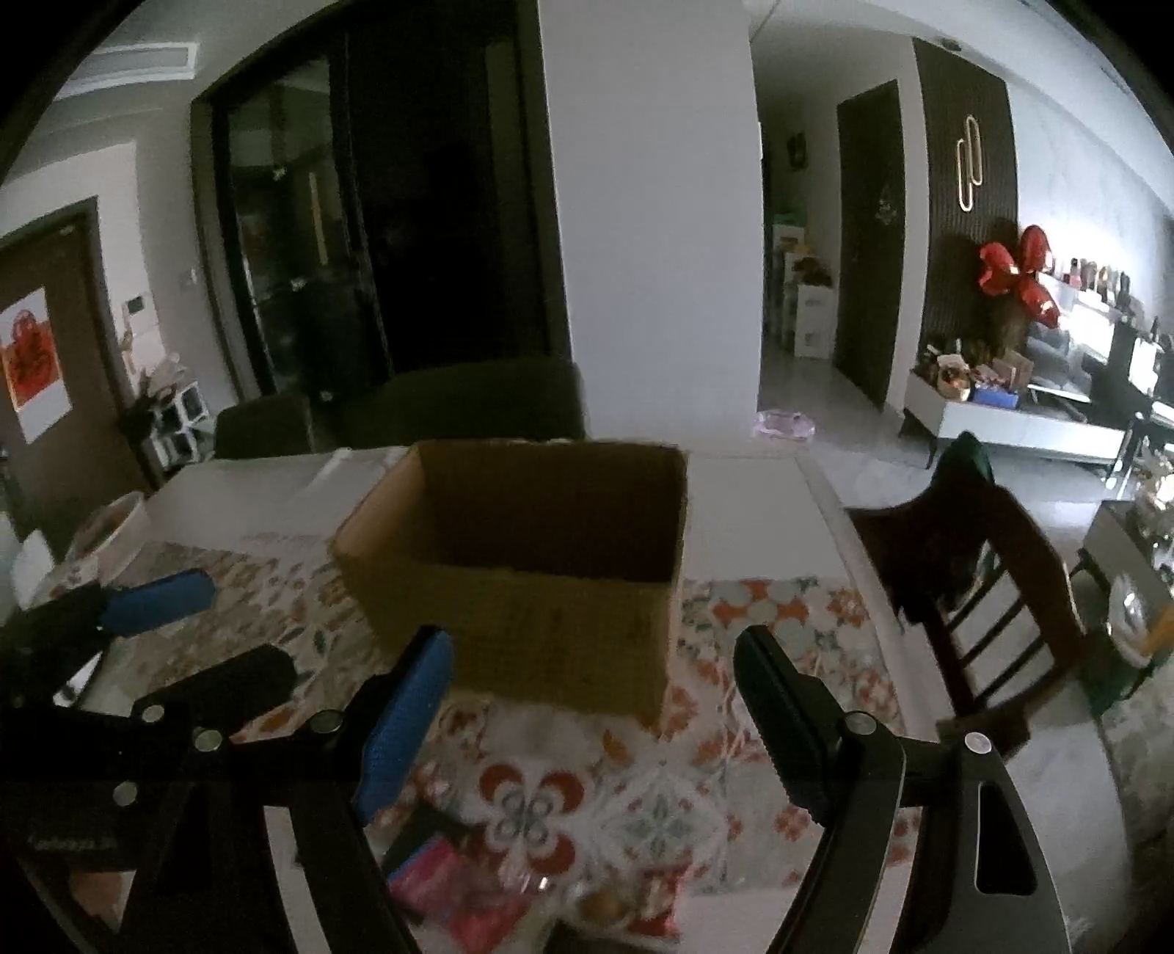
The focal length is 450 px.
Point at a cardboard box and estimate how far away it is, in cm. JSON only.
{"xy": [544, 555], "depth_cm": 41.9}
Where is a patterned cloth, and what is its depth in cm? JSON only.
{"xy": [572, 800], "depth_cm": 26.4}
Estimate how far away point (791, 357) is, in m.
3.146
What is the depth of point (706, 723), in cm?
30.4
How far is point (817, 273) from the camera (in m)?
2.917
